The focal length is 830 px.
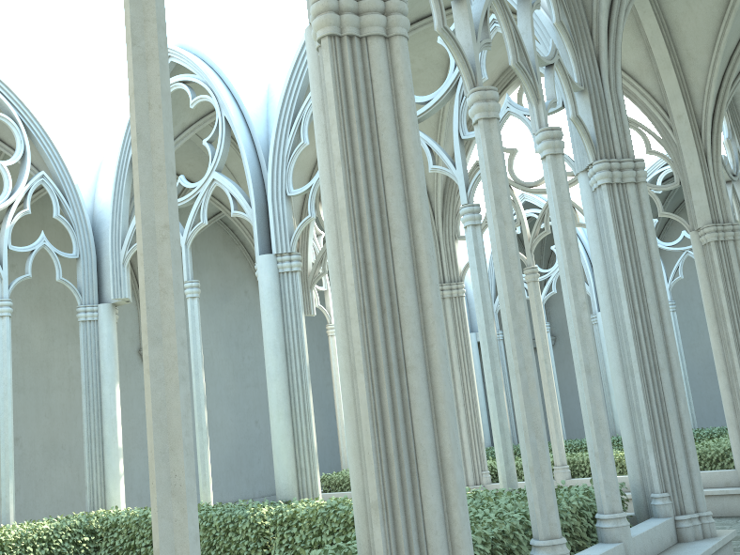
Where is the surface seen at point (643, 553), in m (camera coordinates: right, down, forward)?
(2.25, 2.27, 6.98)

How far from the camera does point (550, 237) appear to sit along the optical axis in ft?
87.8

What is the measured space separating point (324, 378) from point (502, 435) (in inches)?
626

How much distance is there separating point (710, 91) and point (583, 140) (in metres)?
4.95

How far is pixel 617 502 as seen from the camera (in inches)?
266

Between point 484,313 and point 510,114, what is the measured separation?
2258mm

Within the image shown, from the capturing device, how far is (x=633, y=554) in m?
6.68

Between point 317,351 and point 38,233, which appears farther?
point 317,351

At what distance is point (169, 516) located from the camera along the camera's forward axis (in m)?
3.06

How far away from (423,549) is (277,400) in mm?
6567

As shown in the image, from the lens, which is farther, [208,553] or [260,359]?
[260,359]

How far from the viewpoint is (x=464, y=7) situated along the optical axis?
6.47 meters

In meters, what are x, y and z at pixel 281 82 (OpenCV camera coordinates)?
(-1.39, -3.06, 12.96)

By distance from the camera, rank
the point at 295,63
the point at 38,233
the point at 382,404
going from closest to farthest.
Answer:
the point at 382,404
the point at 295,63
the point at 38,233

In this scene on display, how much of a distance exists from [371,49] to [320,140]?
60cm

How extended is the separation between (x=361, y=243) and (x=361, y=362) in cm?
63

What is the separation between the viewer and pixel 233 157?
16266 millimetres

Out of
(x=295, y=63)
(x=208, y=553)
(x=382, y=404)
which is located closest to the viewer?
(x=382, y=404)

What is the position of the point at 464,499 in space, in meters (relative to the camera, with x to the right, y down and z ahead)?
(0.48, 1.13, 4.30)

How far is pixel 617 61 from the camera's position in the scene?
8.80 m

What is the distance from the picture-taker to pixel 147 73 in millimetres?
3388

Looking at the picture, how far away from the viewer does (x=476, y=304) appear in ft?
31.1

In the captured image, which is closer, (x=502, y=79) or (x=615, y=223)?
(x=615, y=223)
